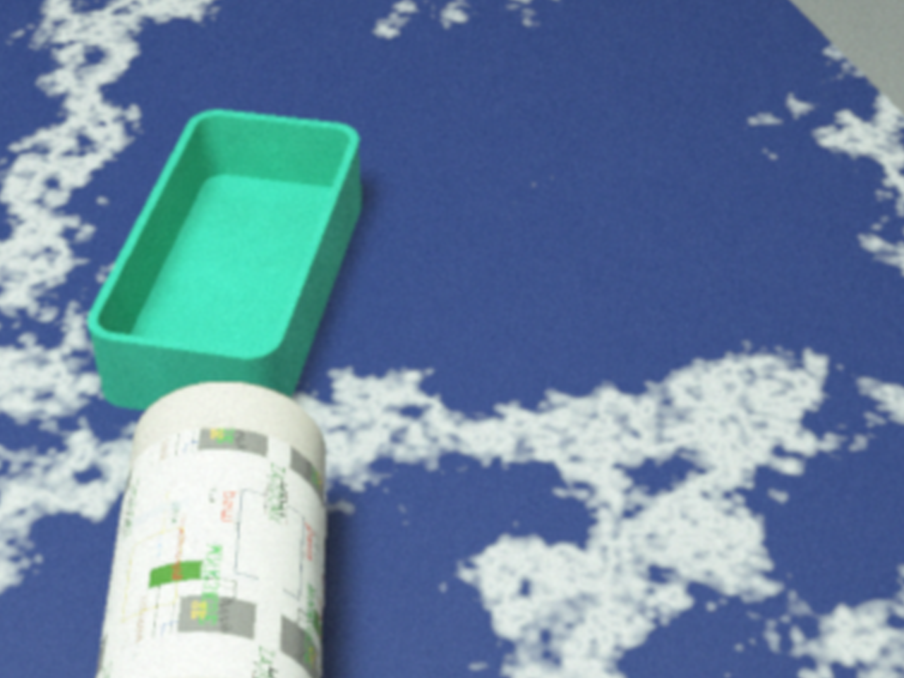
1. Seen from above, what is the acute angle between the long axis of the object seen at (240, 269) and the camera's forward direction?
10 degrees
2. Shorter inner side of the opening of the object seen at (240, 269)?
50 mm
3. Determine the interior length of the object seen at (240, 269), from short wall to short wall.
103 mm
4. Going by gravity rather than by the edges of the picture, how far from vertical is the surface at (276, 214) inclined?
90 degrees
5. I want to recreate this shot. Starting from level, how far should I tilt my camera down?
43 degrees
